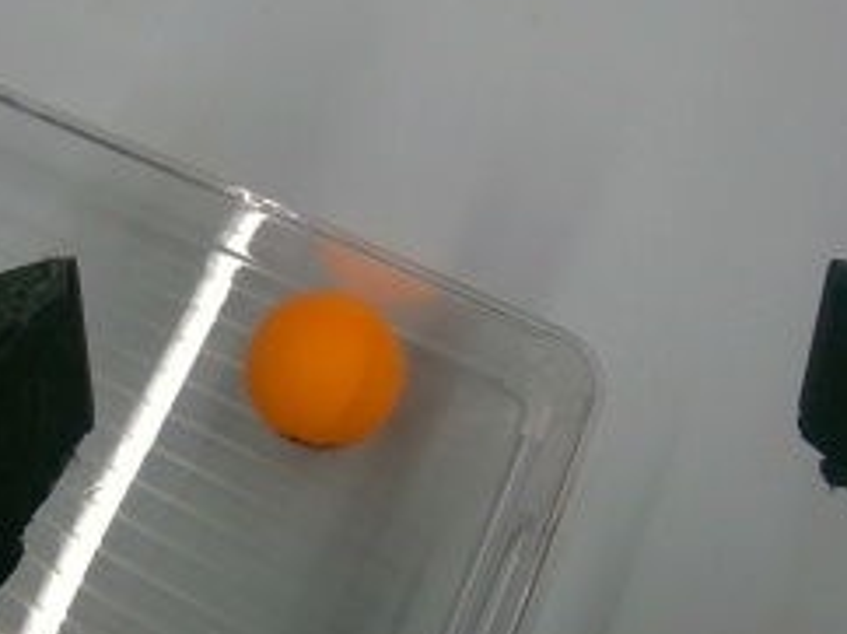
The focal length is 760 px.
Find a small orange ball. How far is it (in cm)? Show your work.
Pixel: (323, 369)
Endpoints: (269, 315), (380, 426)
Apparent size = √((380 − 269)² + (426 − 315)²) = 157 px
Physical size ≈ 3.9 cm
Distance = focal length × physical size ÷ apparent size = 760 × 3.9 ÷ 157 = 18.9 cm
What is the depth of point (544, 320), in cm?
22.3
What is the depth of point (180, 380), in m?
0.23
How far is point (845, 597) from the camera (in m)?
0.20
